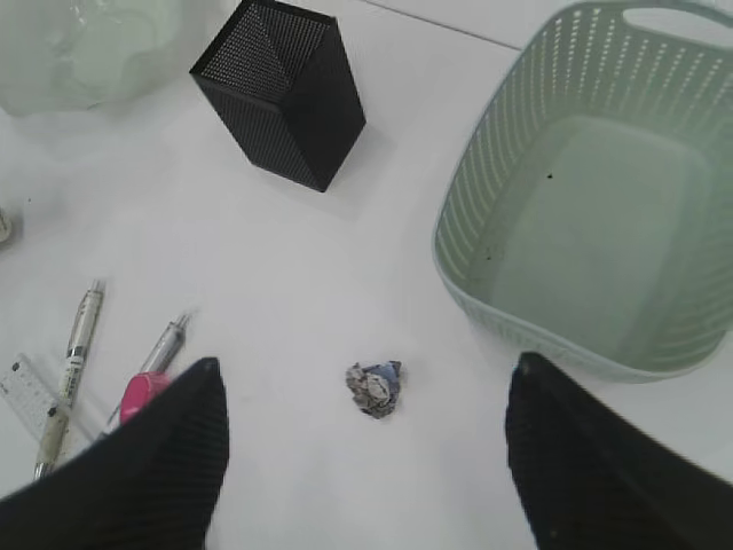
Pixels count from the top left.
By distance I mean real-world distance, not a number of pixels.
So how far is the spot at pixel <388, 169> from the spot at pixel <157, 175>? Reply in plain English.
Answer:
Around 196 mm, point to point.
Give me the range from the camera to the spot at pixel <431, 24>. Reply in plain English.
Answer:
That's 476 mm.
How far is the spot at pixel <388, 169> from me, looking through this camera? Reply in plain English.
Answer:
The spot at pixel <388, 169> sits about 431 mm away.
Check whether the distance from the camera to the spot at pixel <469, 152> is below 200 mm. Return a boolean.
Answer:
False
